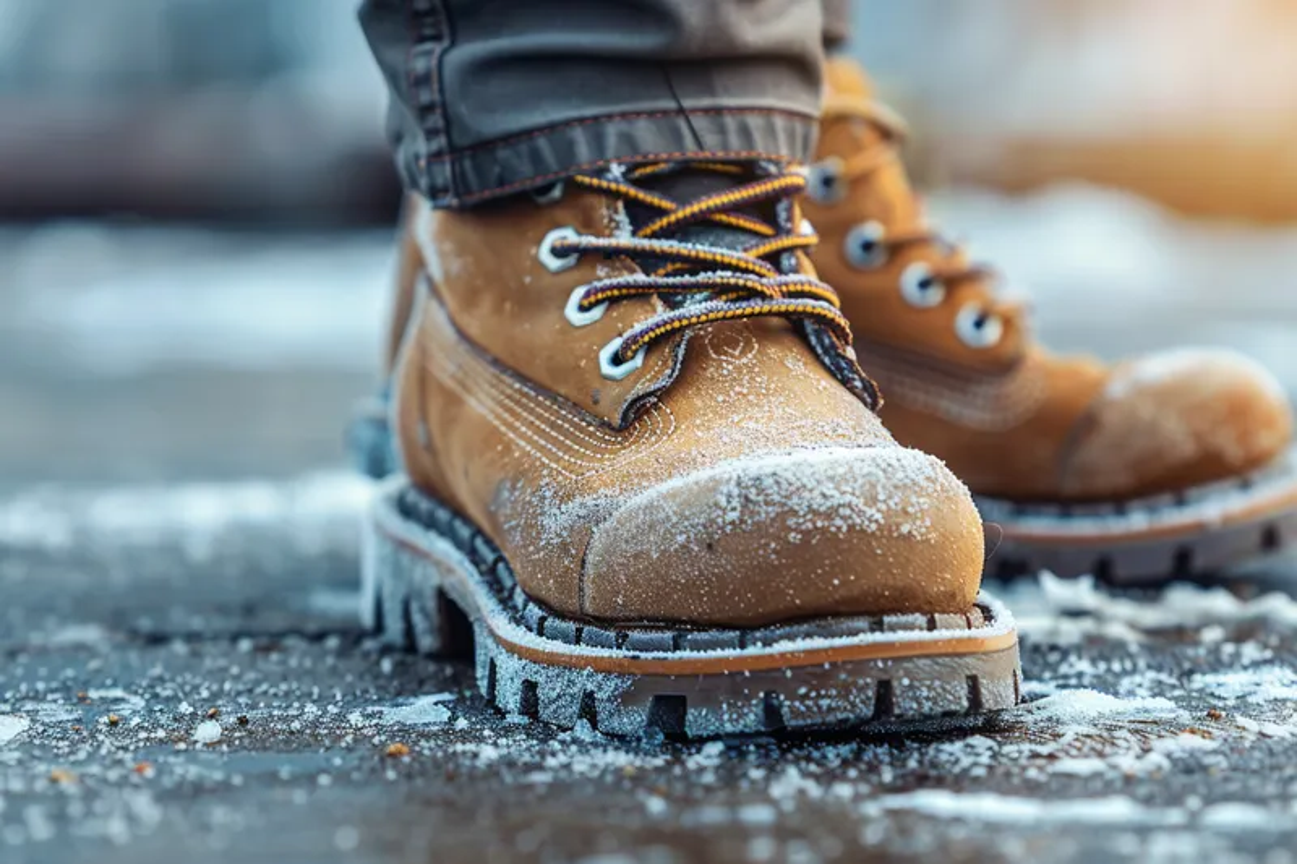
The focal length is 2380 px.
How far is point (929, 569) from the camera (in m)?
0.628
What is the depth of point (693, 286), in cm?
69.2
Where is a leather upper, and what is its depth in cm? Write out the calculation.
Position in the image: (663, 474)
Endpoints: (410, 328), (970, 600)
Span in pixels = √((970 − 410)² + (600 − 328)²) = 623 px
True span ≈ 17.6 cm
Distance = focal length × true span / span in pixels = 2380 × 17.6 / 623 = 67.2 cm
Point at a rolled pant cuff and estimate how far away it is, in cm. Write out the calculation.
Position in the image: (605, 149)
Endpoints: (404, 179), (813, 124)
Span in pixels = √((813 − 404)² + (179 − 124)²) = 413 px
True span ≈ 12.5 cm
Distance = focal length × true span / span in pixels = 2380 × 12.5 / 413 = 72.0 cm
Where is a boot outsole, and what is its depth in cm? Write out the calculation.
Position in the image: (670, 663)
Endpoints: (363, 595), (1015, 702)
Span in pixels = √((1015 − 363)² + (702 − 595)²) = 661 px
True span ≈ 17.6 cm
Distance = focal length × true span / span in pixels = 2380 × 17.6 / 661 = 63.4 cm
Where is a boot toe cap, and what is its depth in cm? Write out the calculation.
Position in the image: (790, 543)
Endpoints: (586, 563), (978, 524)
Span in pixels = √((978 − 586)² + (563 − 524)²) = 394 px
True span ≈ 10.5 cm
Distance = focal length × true span / span in pixels = 2380 × 10.5 / 394 = 63.4 cm
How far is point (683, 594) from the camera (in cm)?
63.3
